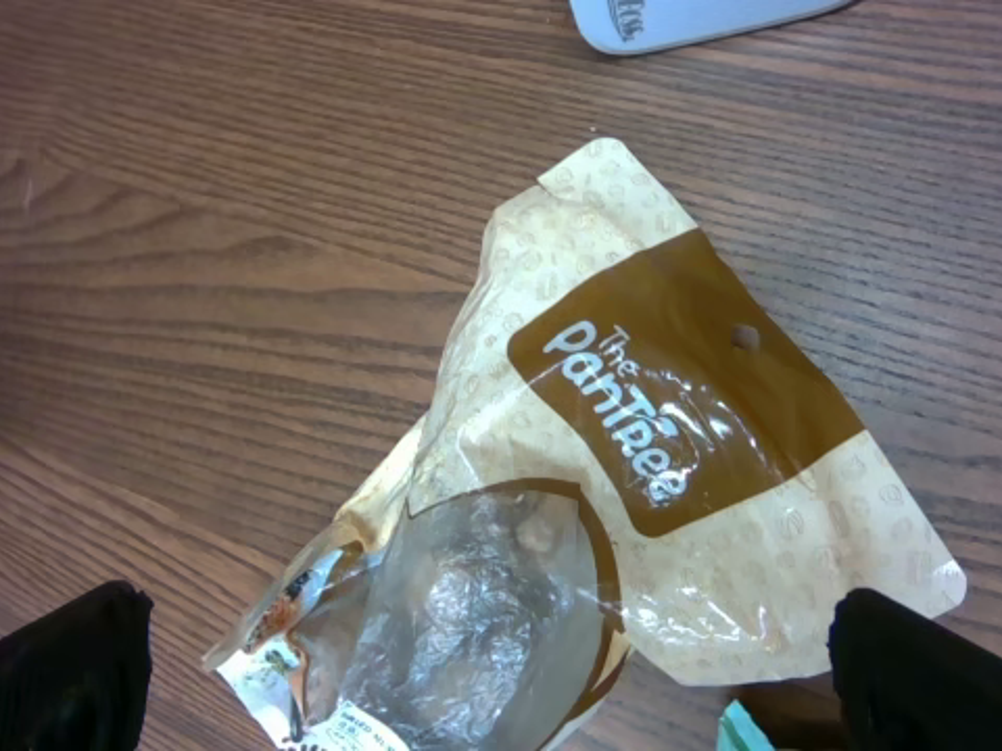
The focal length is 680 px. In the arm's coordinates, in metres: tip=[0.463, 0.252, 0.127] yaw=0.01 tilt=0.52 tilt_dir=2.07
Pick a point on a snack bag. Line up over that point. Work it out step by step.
Snack bag: pixel (635, 497)
Where the gripper would land: (594, 515)
Gap right in the image ≈ 0.011 m
Gap up in the image ≈ 0.006 m
Image right, in the arm's axes = (cos(yaw), sin(yaw)) = (cos(0.01), sin(0.01)) = (1.000, 0.010)
Image up, in the arm's axes = (-sin(yaw), cos(yaw)) = (-0.010, 1.000)
Move = gap right × image right + gap up × image up = 0.011 × (1.000, 0.010) + 0.006 × (-0.010, 1.000) = (0.011, 0.006) m
Goal = tip + move = (0.463, 0.252) + (0.011, 0.006) = (0.474, 0.258) m
Length of the move = √(0.011² + 0.006²) = 0.013 m
Lined up to begin with (within 0.02 m)? 0.013 < 0.02, so yes
